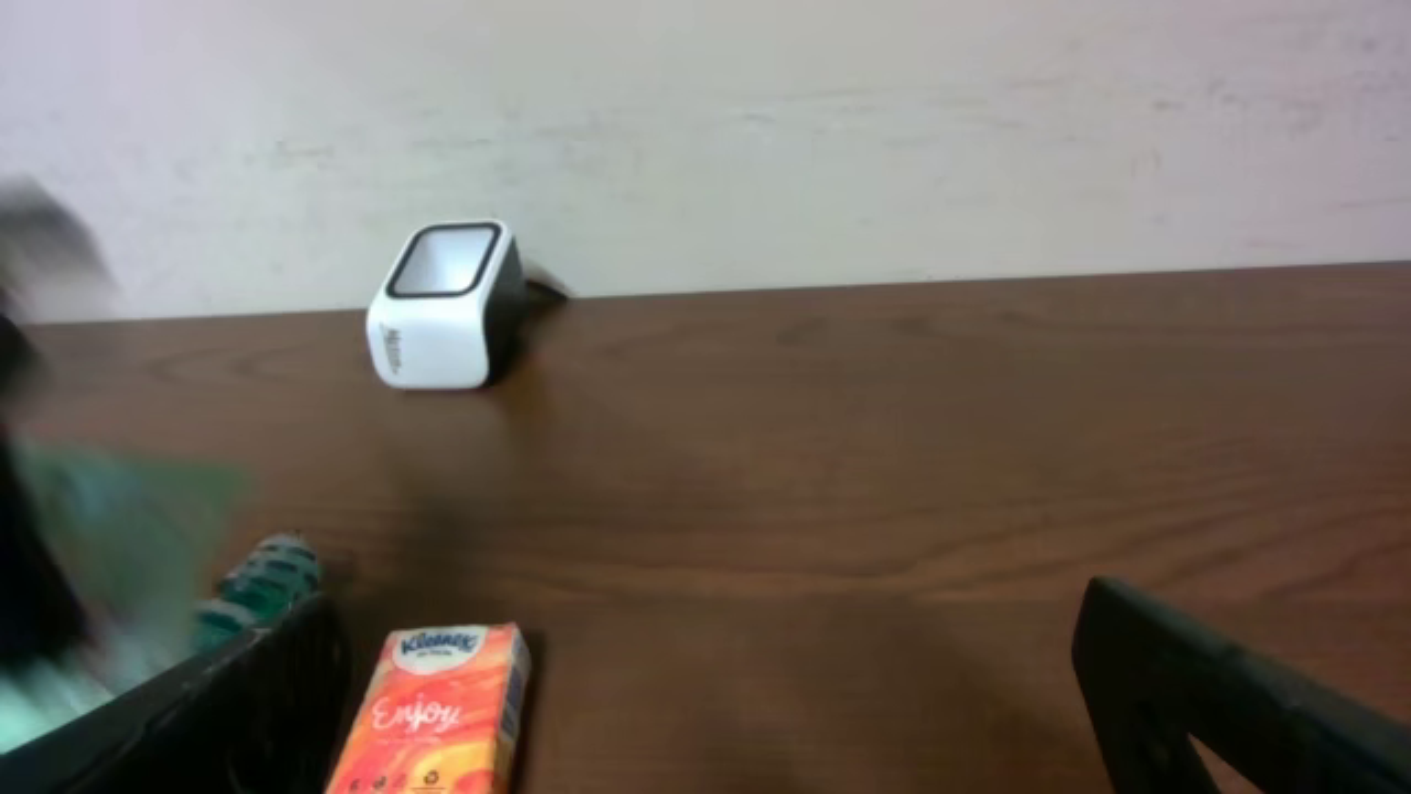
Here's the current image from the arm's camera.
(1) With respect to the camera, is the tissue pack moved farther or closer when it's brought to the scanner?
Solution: farther
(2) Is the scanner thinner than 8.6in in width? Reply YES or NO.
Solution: YES
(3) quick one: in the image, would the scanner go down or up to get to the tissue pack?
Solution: down
